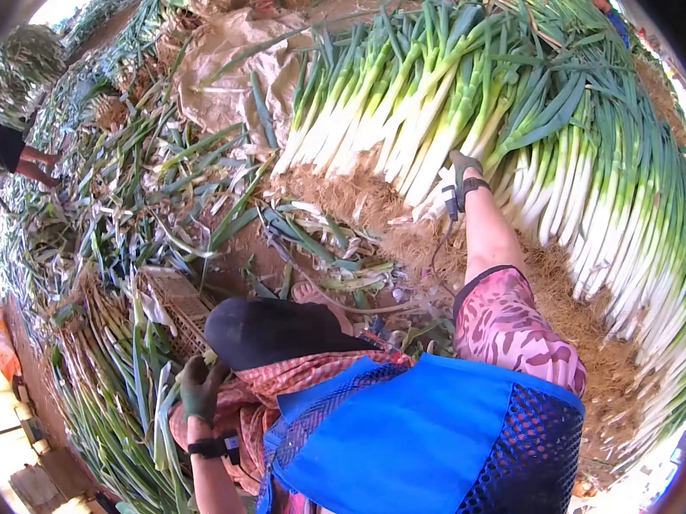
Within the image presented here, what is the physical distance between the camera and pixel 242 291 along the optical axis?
2.872 feet

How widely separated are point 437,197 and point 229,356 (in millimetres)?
566

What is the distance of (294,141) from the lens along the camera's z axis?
2.902 feet

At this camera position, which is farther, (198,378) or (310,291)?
(310,291)

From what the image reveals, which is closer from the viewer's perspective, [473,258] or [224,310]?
[473,258]

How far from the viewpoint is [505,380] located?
148 millimetres

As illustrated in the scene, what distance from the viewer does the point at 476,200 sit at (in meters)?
0.417

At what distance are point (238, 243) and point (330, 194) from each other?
0.403 meters

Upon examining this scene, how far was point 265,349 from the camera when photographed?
47.1cm

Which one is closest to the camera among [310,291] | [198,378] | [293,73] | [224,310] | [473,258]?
[473,258]

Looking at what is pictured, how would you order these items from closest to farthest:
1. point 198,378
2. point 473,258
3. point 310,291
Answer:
point 473,258 → point 198,378 → point 310,291

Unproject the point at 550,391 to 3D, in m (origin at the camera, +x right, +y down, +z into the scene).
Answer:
(0.146, 0.091, 0.122)

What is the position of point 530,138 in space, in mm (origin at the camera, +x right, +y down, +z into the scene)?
(517, -326, 530)

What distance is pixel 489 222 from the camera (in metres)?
0.355

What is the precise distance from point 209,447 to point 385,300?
71.5cm

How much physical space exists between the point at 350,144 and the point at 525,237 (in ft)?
1.767

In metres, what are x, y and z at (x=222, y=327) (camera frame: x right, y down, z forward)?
(-0.229, 0.133, 0.451)

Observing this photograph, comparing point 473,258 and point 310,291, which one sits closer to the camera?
point 473,258

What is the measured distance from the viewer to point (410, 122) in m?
0.627

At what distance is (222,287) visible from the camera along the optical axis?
2.910ft

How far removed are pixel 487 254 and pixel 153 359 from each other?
0.809 m

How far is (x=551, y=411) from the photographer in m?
0.112

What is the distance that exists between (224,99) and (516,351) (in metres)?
1.269
